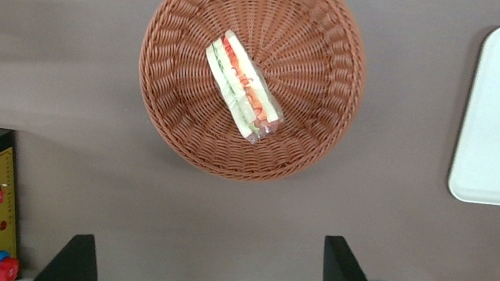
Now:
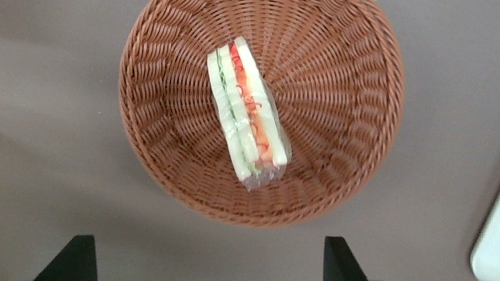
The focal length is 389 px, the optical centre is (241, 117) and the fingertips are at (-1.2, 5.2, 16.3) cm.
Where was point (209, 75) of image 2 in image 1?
[209, 64]
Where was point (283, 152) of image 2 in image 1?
[274, 111]
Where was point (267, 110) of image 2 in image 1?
[258, 82]
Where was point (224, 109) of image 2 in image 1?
[225, 87]
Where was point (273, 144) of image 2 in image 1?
[266, 106]
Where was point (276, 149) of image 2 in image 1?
[268, 110]
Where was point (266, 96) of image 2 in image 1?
[255, 72]
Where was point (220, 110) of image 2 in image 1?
[222, 88]
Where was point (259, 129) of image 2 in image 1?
[253, 97]
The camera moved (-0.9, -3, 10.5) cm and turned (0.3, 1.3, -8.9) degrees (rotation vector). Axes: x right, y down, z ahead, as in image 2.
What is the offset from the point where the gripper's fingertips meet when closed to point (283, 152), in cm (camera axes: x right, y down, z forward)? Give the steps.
In image 1: (274, 111)
Lens distortion: small
Corrected for the turn = (274, 111) rotated by (-0.3, -1.3, 8.9) degrees = (266, 118)
Disparity in y = 118 - 152 = -34 px
Pixels from centre = 118 - 117 = 1 px
Depth = (focal length × move down - pixels from centre × move ahead) / disparity = (389 × (-3) - 1 × 10.5) / (-34) = (-1167 - 10.5) / (-34) = -1177.5 / (-34) = 34.6 cm
Right of the camera = (x - centre x) × depth / focal length = (283 - 241) × 34.6 / 389 = 3.7 cm
Down from the camera = (y - centre y) × depth / focal length = (152 - 117) × 34.6 / 389 = 3.1 cm
Offset = (right, down, depth) - fingertips = (3.7, 3.1, 34.6) - (-1.2, 5.2, 16.3) = (4.9, -2.1, 18.3) cm
Would closing now pinch that exact spot? no
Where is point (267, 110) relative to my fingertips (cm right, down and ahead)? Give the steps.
In image 1: (258, 82)
Lens distortion: small
Corrected for the turn = (258, 82) rotated by (-0.3, -1.3, 8.9) degrees = (254, 86)
Disparity in y = 86 - 110 = -24 px
Pixels from centre = 86 - 117 = -31 px
Depth = (focal length × move down - pixels from centre × move ahead) / disparity = (389 × (-3) - (-31) × 10.5) / (-24) = (-1167 - (-325.5)) / (-24) = -841.5 / (-24) = 35.1 cm
Right of the camera = (x - centre x) × depth / focal length = (267 - 241) × 35.1 / 389 = 2.3 cm
Down from the camera = (y - centre y) × depth / focal length = (110 - 117) × 35.1 / 389 = -0.6 cm
Offset = (right, down, depth) - fingertips = (2.3, -0.6, 35.1) - (-1.2, 5.2, 16.3) = (3.5, -5.8, 18.8) cm
Would closing now pinch that exact spot? no
